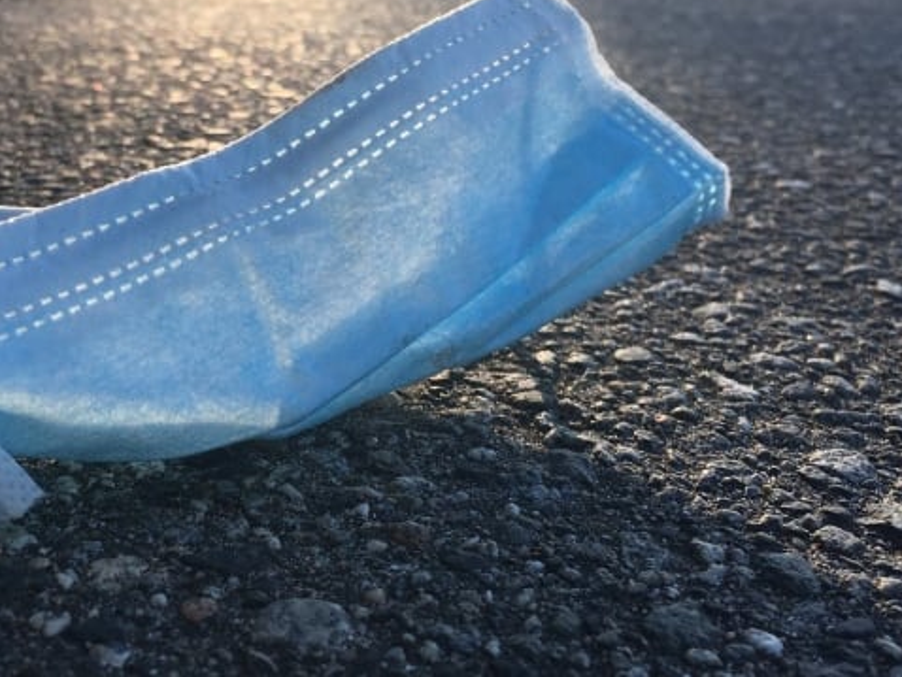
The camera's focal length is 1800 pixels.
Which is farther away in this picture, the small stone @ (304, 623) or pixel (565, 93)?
Pixel (565, 93).
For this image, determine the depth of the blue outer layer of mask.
Approximately 12.1 inches.
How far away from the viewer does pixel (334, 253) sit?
Approximately 12.3 inches.
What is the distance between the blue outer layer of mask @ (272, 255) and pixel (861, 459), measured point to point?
Approximately 4.7 inches.
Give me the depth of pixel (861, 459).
Approximately 13.2 inches.
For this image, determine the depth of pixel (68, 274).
Approximately 11.5 inches.
